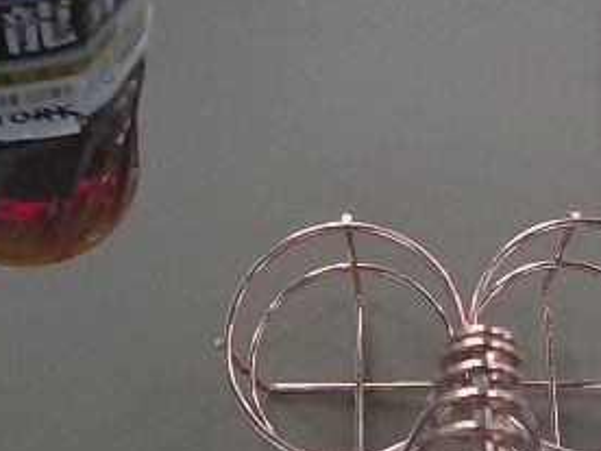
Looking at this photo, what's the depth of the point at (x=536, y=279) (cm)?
Roughly 48.2 centimeters.

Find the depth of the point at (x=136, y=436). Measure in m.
Close to 0.466 meters.

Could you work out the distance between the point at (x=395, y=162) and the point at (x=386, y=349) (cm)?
It's about 9.4 centimeters.

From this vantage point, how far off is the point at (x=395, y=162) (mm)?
The depth is 502 millimeters.

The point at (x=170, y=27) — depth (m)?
The depth is 0.529 meters.

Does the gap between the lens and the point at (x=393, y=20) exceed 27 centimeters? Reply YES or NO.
YES

